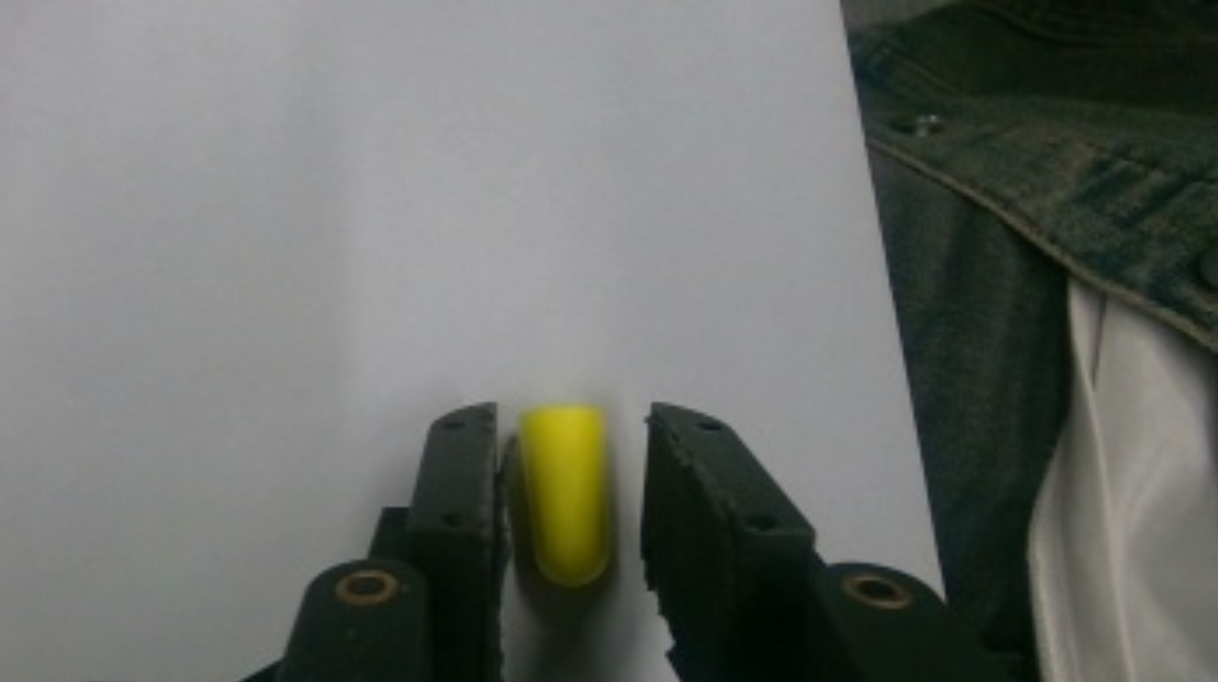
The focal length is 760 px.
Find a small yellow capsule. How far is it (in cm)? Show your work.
Pixel: (561, 428)
Endpoints: (560, 406), (570, 584)
Size in the image = √((570 − 560)² + (584 − 406)²) = 178 px
Physical size ≈ 2.5 cm
Depth = focal length × physical size ÷ size in the image = 760 × 2.5 ÷ 178 = 10.7 cm
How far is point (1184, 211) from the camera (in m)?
0.198
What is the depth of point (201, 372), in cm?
11.6
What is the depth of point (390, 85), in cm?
12.9
